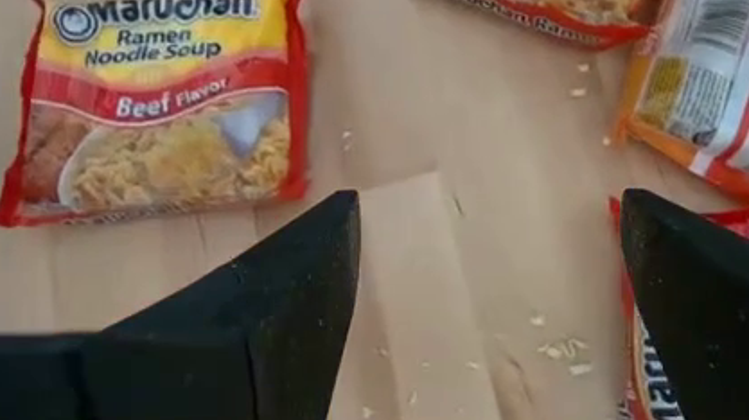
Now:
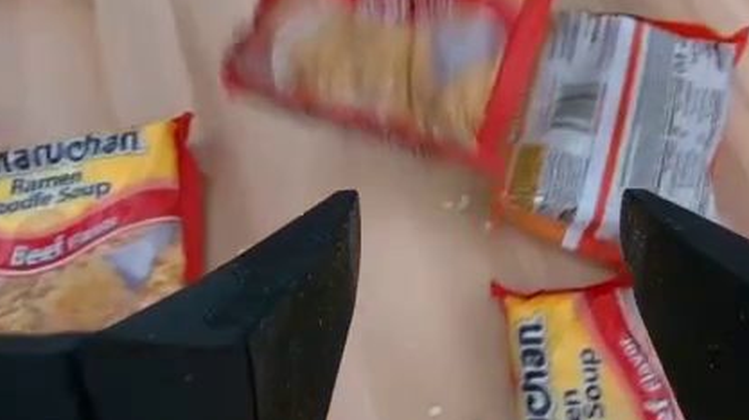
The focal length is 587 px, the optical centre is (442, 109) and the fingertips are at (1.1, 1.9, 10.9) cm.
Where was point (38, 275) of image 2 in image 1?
[143, 129]
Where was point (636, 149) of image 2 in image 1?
out of view
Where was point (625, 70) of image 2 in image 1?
out of view
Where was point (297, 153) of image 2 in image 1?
[412, 39]
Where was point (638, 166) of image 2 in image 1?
out of view
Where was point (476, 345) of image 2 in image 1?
[585, 256]
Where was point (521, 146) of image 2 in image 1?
[658, 58]
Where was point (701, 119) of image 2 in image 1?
out of view
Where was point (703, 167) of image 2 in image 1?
out of view
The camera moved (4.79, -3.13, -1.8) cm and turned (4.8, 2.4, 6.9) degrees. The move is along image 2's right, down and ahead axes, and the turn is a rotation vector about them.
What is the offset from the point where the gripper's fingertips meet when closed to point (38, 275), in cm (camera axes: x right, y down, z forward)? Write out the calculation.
Same point in image 1: (143, 129)
Lens distortion: small
Corrected for the turn = (143, 129) rotated by (-4.8, -2.4, -6.9) degrees = (116, 218)
Disparity in x = 116 - 38 = 78 px
Pixels from centre = 116 - 442 = -326 px
Depth = (focal length · move right - pixels from centre · move ahead) / disparity = (587 · 4.79 - (-326) · (-1.8)) / 78 = (2811.73 - 586.8) / 78 = 2224.93 / 78 = 28.5 cm
Right of the camera ≈ -19.9 cm
Down from the camera ≈ 8.2 cm
Offset = (right, down, depth) - fingertips = (-19.9, 8.2, 28.5) - (1.1, 1.9, 10.9) = (-21.0, 6.3, 17.6) cm
Would the fingertips close on that exact spot? no
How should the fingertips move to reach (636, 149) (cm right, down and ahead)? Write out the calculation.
Same point in image 1: out of view, so can't triangulate
Estimated depth ≈ 29.1 cm
Right of the camera = (x - centre x) · depth / focal length = (636 - 442) · 29.1 / 587 = 9.6 cm
Down from the camera = (y - centre y) · depth / focal length = (149 - 109) · 29.1 / 587 = 2.0 cm
Offset = (right, down, depth) - fingertips = (9.6, 2.0, 29.1) - (1.1, 1.9, 10.9) = (8.5, 0.1, 18.2) cm
Would the fingertips close on that exact spot? no
